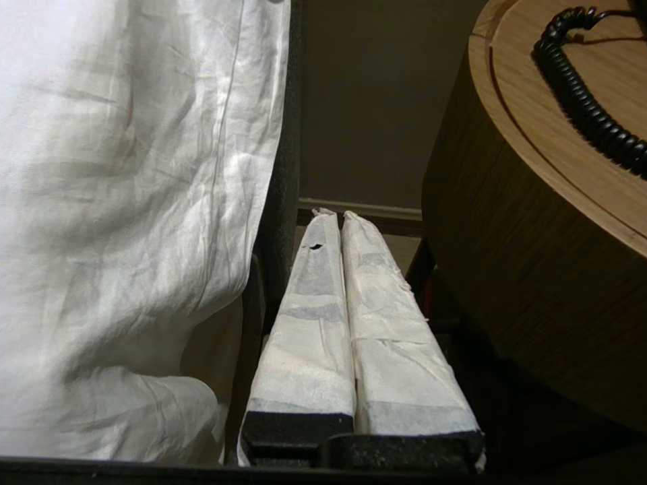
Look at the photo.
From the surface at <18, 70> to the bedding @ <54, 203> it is 0.06 m.
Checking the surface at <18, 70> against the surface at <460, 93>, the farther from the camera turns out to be the surface at <460, 93>.
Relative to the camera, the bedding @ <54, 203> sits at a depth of 0.17 m.
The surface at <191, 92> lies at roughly 0.26 m from the camera.
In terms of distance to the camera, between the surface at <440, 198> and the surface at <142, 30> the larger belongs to the surface at <440, 198>.
